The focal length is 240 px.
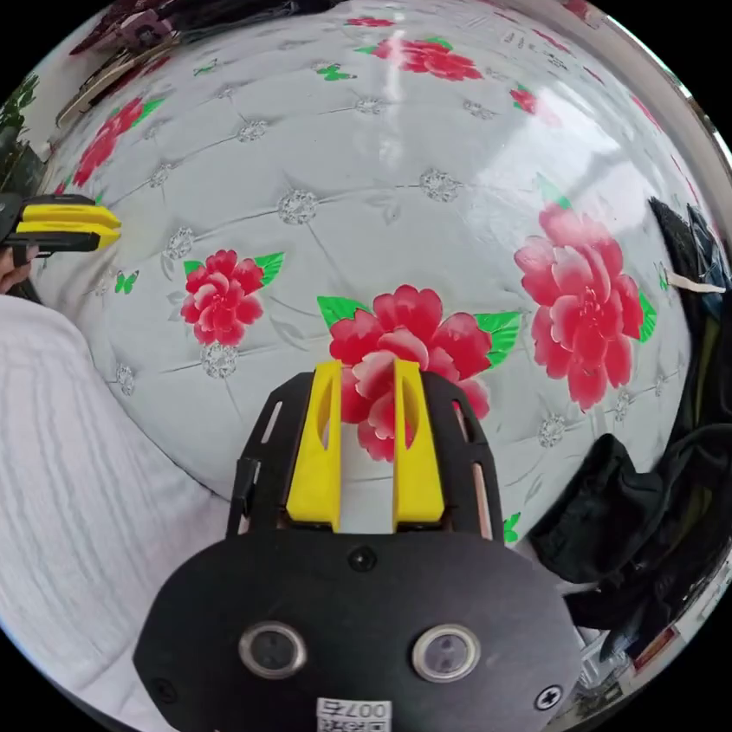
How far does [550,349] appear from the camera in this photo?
0.613ft

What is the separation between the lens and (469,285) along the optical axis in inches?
7.23

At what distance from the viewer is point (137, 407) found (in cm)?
17.7

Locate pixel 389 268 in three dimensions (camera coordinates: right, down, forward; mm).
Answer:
(19, -76, 183)

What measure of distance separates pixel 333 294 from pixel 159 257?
18.4 centimetres

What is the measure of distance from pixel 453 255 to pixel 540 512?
10.71 inches

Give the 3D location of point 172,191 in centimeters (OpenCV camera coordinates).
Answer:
(-20.0, -18.7, 16.7)

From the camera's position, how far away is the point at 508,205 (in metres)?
0.18

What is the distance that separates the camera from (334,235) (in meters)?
0.18

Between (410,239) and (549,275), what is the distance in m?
0.14

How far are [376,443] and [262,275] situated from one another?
0.536ft

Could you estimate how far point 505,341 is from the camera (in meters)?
0.19

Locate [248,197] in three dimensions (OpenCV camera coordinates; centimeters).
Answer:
(-10.4, -15.2, 17.4)

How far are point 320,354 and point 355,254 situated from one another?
0.276ft

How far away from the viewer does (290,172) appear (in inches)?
6.82

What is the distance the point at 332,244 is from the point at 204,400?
0.562 feet

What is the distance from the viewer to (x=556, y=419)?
19.2 cm

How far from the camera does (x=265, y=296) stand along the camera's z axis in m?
0.18
